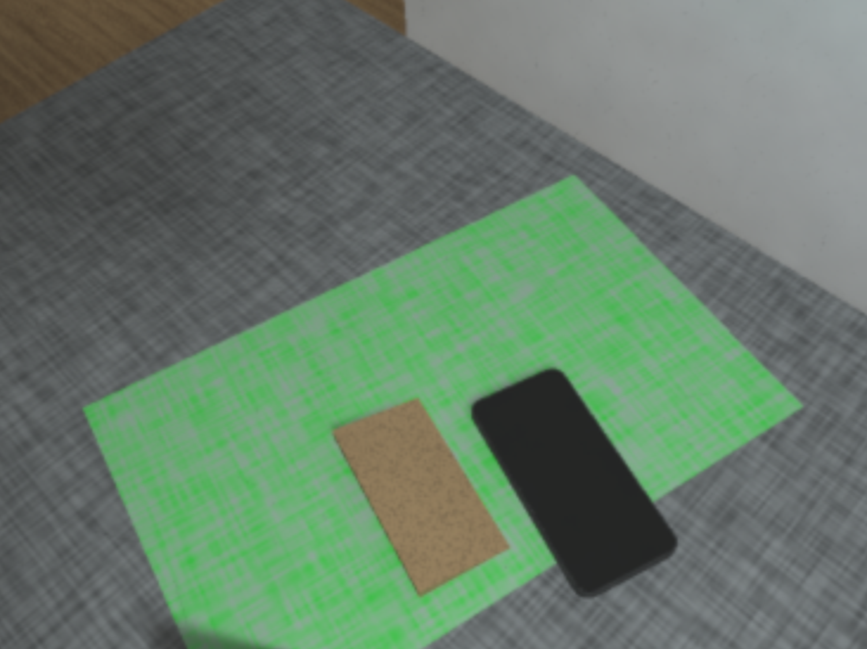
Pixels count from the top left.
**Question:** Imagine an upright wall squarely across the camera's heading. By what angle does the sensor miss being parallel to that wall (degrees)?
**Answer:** 54

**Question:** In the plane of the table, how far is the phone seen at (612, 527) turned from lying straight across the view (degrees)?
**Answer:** 64

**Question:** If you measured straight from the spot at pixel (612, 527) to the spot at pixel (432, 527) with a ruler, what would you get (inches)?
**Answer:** 4.5

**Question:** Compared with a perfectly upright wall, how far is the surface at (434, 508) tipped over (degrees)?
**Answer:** 81

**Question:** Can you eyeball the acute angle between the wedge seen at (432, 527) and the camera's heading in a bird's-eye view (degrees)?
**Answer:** 25

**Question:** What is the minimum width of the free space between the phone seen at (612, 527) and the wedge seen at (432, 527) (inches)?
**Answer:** 0.8

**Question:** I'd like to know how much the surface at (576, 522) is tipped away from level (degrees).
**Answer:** 0

